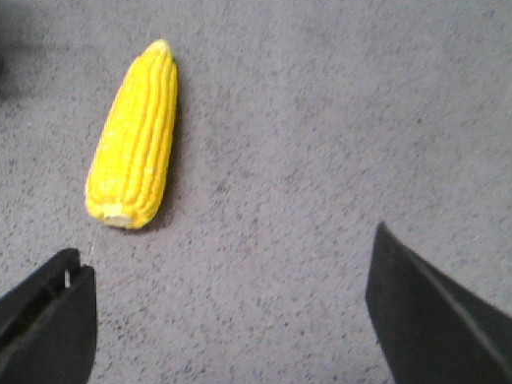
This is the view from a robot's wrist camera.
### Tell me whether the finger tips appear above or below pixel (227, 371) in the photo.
above

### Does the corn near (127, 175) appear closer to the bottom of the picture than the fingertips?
no

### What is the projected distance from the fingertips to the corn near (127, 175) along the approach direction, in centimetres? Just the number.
18.5

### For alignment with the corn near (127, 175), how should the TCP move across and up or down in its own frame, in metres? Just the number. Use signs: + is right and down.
[-0.063, 0.055]

